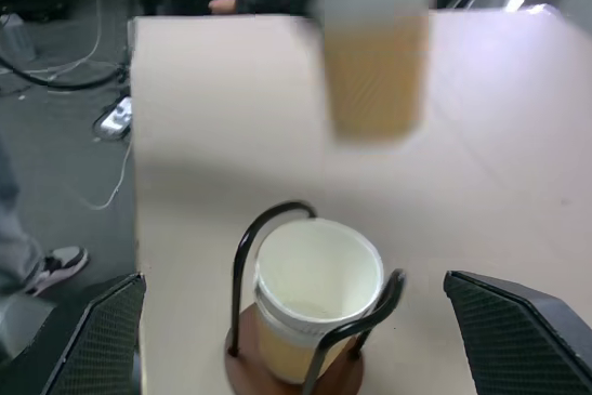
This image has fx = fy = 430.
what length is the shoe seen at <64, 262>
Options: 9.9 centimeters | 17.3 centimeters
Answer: 17.3 centimeters
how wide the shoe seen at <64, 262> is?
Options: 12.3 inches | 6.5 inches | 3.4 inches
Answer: 3.4 inches
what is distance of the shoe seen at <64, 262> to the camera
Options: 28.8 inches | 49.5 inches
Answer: 49.5 inches
